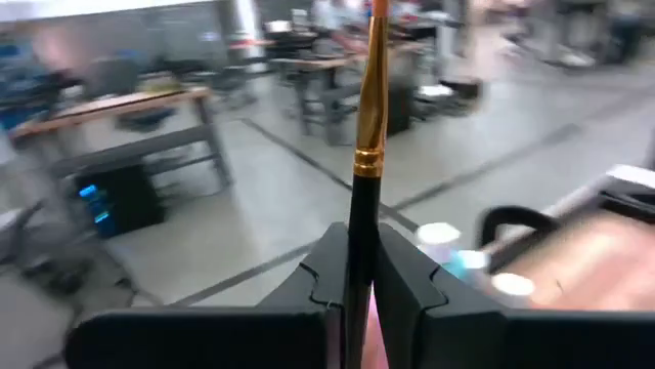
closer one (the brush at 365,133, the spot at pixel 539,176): the brush at 365,133
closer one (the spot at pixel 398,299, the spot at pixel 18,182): the spot at pixel 398,299
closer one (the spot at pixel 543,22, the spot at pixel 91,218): the spot at pixel 91,218
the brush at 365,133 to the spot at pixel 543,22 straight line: 5.99 metres
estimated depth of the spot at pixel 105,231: 2.37 metres
